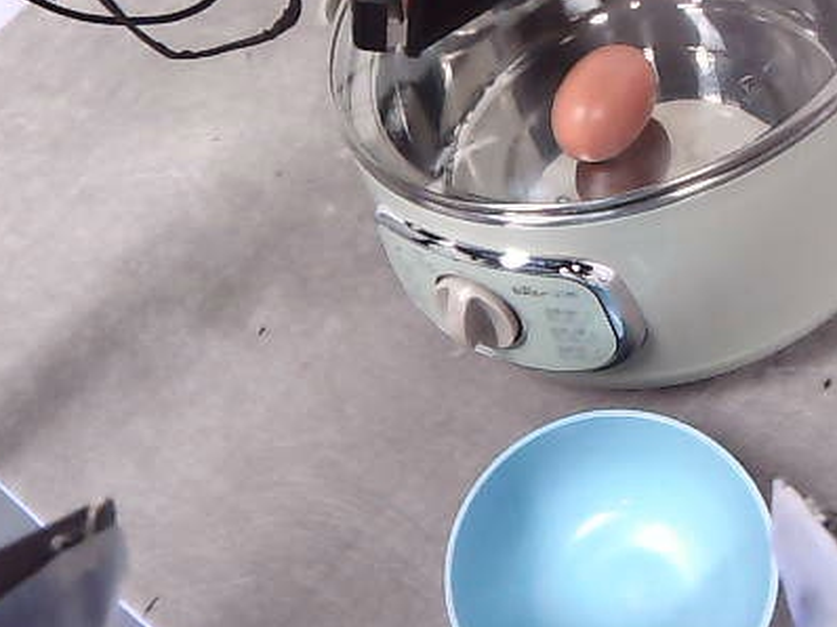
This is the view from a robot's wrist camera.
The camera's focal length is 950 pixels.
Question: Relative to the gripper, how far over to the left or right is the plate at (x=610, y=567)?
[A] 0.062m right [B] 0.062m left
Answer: A

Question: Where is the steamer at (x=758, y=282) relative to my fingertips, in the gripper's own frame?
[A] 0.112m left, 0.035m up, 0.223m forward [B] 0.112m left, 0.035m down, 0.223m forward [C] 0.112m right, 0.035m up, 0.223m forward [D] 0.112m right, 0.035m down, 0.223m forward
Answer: D

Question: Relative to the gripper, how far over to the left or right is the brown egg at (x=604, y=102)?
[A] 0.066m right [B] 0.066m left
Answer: A

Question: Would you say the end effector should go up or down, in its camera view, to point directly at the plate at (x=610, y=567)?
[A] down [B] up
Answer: A

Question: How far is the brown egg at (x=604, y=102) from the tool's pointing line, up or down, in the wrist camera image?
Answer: 0.019m up

